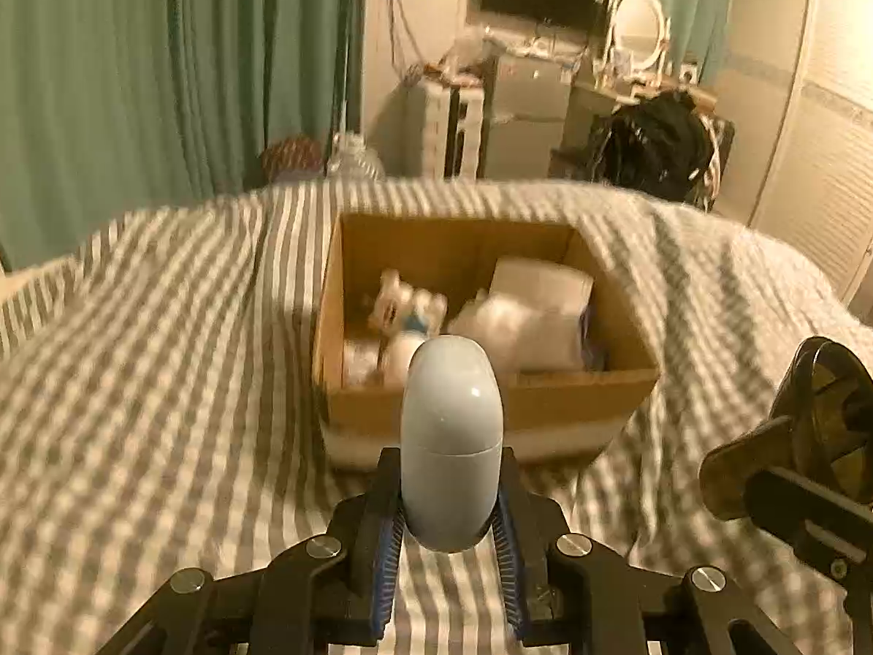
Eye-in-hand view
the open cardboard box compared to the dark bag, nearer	the open cardboard box
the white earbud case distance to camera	3 in
